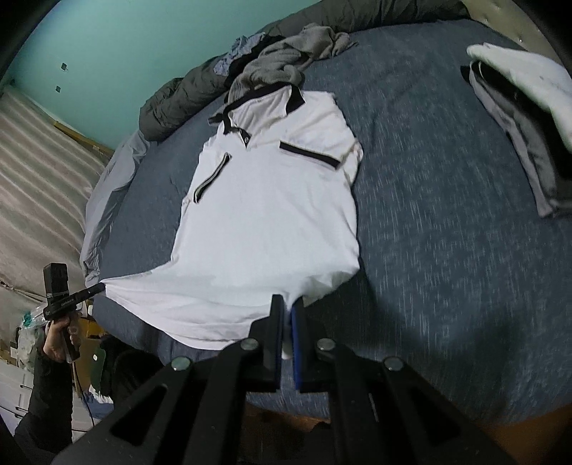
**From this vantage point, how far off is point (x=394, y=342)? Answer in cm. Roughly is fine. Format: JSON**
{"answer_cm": 20}

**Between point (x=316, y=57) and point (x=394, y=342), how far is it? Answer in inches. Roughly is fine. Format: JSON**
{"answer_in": 32}

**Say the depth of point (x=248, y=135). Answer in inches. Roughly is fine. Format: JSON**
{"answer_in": 20}

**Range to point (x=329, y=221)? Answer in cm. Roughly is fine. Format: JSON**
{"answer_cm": 31}

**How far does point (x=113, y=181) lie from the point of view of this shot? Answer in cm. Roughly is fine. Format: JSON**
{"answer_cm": 103}

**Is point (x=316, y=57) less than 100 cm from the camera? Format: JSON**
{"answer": true}

